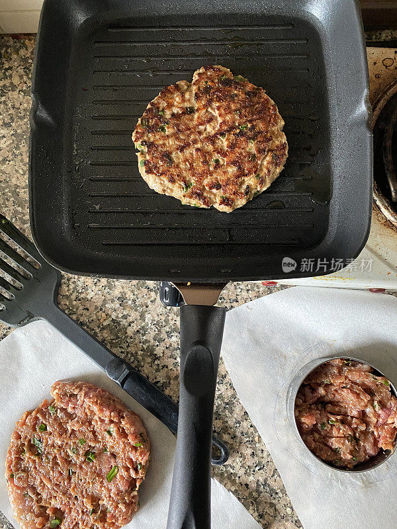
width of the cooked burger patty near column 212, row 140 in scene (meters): 0.12
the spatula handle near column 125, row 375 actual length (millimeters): 210
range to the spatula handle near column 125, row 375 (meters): 0.62
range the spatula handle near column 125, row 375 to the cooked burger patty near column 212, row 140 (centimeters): 22
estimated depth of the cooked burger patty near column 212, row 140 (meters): 0.59
